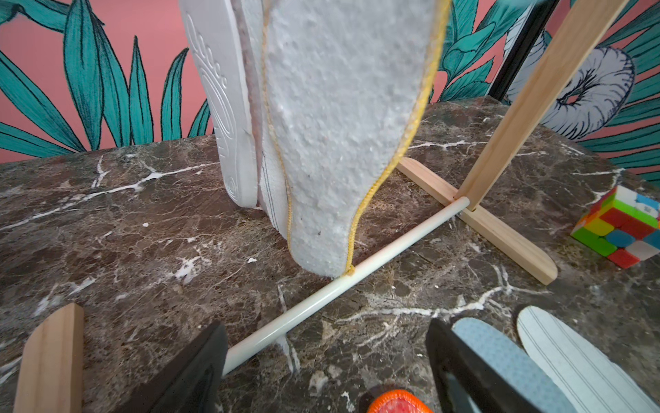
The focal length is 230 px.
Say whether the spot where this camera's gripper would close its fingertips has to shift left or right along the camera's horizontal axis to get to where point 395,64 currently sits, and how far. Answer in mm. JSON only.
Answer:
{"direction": "right", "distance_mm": 25}

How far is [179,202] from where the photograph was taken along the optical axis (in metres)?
0.295

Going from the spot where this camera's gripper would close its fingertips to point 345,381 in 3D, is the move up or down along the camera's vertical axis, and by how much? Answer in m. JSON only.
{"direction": "down", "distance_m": 0.084}

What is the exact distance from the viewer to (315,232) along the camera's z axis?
175mm

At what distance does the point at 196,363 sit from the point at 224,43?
15.7cm

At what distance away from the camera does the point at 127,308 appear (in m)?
0.209

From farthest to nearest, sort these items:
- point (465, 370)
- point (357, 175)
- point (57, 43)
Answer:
point (57, 43)
point (357, 175)
point (465, 370)

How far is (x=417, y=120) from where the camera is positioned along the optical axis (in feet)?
0.310

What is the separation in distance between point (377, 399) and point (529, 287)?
0.204 metres

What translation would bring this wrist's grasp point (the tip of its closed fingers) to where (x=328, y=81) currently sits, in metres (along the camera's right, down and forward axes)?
(0.002, -0.098, 0.003)

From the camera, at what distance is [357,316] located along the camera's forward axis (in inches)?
8.54

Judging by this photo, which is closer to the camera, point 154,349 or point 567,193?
point 154,349

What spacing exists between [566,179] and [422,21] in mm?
482

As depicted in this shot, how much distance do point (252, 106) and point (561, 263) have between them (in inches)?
14.57

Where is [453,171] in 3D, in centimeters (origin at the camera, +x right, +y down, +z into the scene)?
(21.2, -4.4, 37.8)

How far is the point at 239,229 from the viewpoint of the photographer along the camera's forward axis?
0.274 meters

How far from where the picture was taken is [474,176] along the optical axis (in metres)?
0.282

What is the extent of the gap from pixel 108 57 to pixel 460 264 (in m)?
0.524

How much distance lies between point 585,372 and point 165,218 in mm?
437

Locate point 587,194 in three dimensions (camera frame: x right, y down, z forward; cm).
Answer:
(41.0, -0.8, 36.0)

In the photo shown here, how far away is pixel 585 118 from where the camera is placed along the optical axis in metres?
0.506

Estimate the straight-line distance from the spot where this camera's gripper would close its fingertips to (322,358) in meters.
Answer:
0.122

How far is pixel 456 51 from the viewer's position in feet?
1.744

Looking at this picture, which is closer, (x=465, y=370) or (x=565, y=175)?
(x=465, y=370)

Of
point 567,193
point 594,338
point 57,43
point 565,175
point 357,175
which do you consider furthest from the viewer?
point 565,175

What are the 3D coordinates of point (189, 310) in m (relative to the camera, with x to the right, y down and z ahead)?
(-0.123, 0.094, 0.211)

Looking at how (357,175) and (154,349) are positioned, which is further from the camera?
(154,349)
